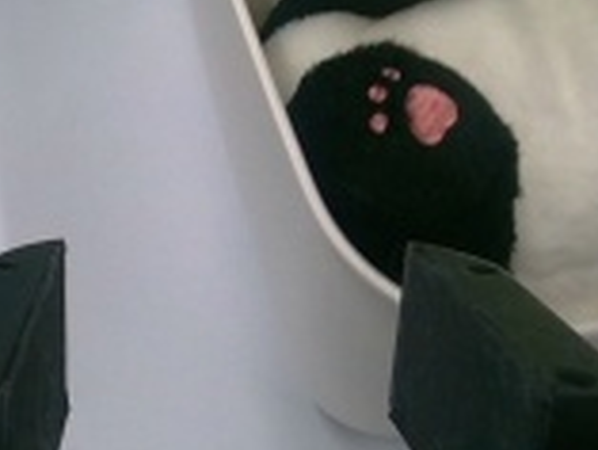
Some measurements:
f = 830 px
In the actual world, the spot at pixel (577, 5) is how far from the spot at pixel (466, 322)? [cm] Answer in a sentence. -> It comes to 14.5 cm.
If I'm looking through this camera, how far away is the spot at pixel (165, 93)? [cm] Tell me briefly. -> Estimated at 32.2 cm.
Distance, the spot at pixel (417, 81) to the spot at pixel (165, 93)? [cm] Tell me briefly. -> About 17.3 cm apart.
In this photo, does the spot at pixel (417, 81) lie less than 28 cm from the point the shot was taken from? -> yes
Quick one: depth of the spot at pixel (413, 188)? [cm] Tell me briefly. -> 16.0 cm, roughly.
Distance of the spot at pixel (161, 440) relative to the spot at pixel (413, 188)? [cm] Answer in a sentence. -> The distance is about 14.9 cm.
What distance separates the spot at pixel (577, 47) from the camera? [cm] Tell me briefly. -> 20.6 cm from the camera.
